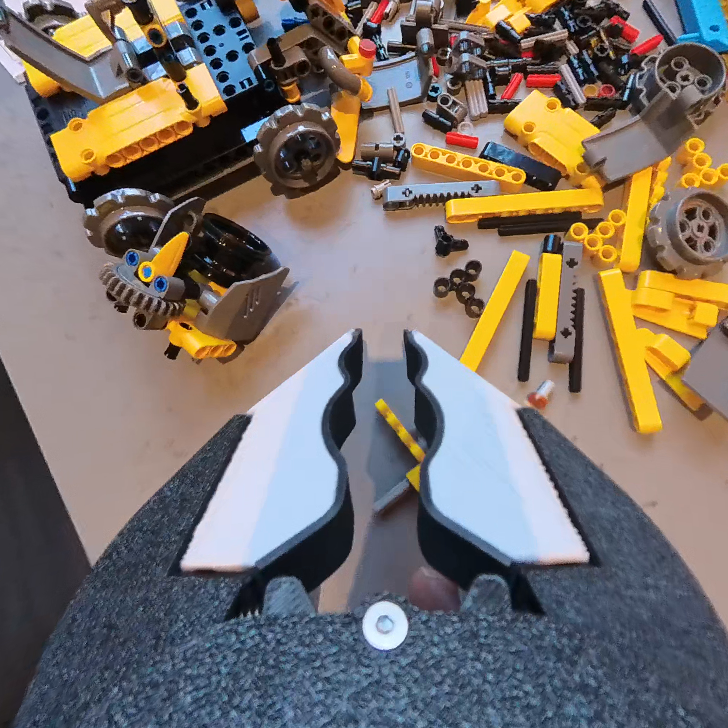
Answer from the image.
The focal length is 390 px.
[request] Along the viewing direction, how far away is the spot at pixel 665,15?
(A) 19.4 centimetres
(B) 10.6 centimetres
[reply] A
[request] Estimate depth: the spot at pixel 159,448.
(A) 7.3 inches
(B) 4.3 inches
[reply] A
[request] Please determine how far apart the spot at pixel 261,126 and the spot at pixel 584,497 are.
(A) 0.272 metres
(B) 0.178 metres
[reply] B
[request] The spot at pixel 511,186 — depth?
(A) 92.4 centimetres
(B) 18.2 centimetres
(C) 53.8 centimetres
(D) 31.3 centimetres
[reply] B
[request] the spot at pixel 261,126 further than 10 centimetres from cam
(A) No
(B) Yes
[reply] B
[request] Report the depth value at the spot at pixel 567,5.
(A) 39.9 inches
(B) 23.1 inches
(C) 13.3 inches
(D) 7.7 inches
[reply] D
